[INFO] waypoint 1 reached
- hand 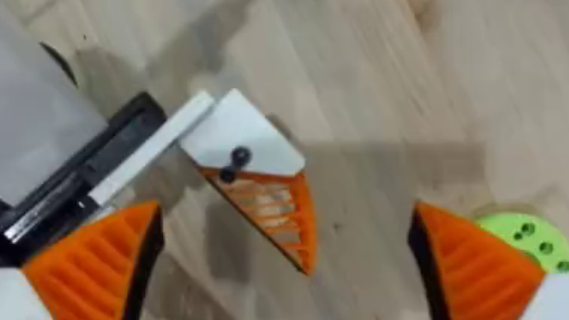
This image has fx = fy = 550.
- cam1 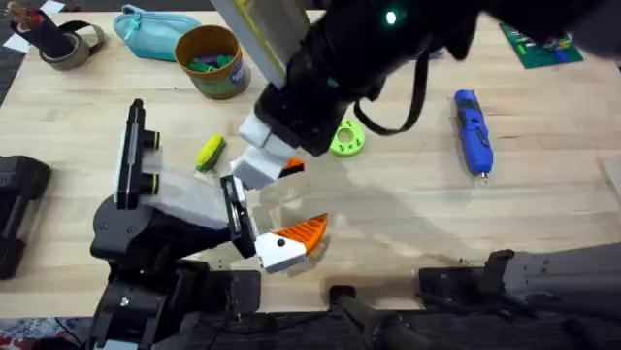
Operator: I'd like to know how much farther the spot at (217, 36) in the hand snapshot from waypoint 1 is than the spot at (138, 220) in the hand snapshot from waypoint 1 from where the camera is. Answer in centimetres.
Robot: About 25.6cm.
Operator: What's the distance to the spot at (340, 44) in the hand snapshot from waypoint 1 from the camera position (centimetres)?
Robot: About 41.5cm.
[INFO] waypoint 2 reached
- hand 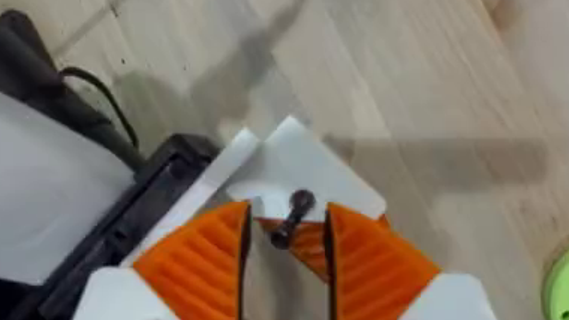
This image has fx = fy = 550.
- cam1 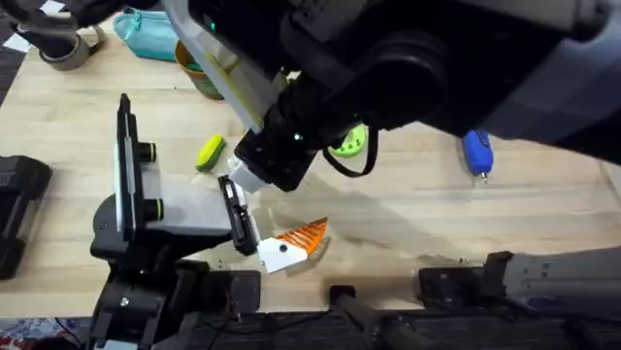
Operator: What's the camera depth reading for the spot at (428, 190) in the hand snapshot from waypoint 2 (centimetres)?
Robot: About 36.6cm.
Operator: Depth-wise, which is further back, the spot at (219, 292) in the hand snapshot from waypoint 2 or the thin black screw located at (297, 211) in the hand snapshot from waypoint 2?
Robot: The thin black screw located at (297, 211) in the hand snapshot from waypoint 2.
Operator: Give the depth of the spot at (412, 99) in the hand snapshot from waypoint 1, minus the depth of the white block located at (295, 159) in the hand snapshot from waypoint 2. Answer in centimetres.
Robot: 19.9cm.
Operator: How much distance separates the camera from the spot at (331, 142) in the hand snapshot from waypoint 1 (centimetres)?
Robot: About 41.6cm.
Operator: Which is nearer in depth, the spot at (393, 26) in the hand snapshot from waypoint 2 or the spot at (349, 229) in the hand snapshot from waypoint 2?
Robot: The spot at (349, 229) in the hand snapshot from waypoint 2.
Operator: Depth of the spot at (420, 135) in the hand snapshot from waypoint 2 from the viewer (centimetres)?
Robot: About 36.7cm.
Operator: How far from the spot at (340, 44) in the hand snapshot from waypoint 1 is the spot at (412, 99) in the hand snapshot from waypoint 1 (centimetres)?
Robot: About 6.8cm.
